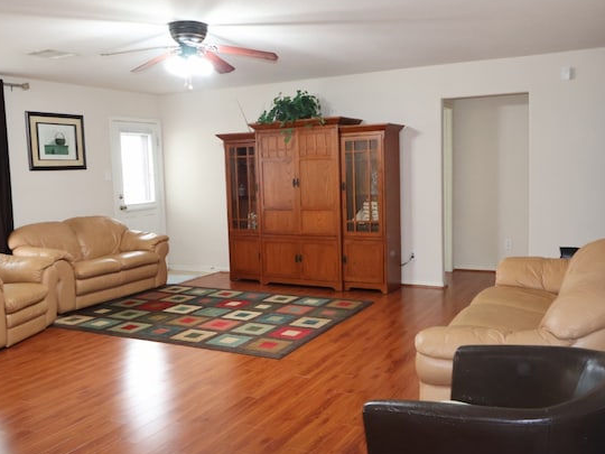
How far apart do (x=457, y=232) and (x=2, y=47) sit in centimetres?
538

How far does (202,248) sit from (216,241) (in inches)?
10.3

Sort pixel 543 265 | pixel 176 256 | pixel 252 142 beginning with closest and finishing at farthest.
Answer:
pixel 543 265, pixel 252 142, pixel 176 256

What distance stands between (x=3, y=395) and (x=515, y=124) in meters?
5.89

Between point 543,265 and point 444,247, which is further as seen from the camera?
point 444,247

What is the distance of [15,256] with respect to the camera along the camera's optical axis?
5231 millimetres

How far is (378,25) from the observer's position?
13.9 feet

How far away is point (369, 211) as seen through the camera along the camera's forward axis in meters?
6.13

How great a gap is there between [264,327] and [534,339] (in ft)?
8.88

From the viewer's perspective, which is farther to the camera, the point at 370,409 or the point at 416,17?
the point at 416,17

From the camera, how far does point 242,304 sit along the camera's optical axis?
5.72m

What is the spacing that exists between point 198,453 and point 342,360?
150 cm

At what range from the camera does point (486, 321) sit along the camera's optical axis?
3.25 m

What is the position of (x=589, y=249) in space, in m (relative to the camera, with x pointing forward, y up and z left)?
(3.45, -0.13, -1.66)

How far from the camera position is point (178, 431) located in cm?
303

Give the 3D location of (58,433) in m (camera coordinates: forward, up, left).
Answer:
(3.03, -1.06, 1.25)

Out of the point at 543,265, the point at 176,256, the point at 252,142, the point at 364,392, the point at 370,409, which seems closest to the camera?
the point at 370,409

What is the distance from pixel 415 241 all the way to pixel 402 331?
6.22ft

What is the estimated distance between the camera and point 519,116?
22.6 ft

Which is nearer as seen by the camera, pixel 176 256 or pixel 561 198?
pixel 561 198

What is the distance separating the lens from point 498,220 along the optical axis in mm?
7183

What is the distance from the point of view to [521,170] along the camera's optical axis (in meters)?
6.96

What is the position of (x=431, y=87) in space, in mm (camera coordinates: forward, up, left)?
(6144, 1439, -1339)
